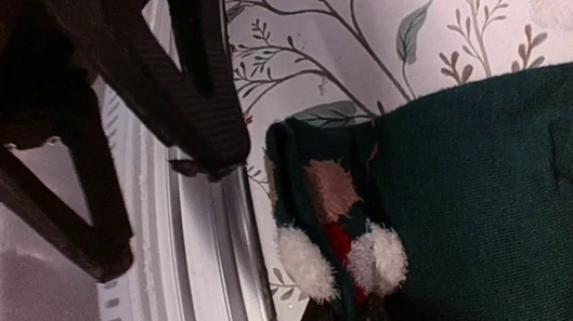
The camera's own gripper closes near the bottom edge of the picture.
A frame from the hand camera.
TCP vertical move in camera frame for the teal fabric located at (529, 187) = Up.
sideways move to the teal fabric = Right by 5 centimeters.
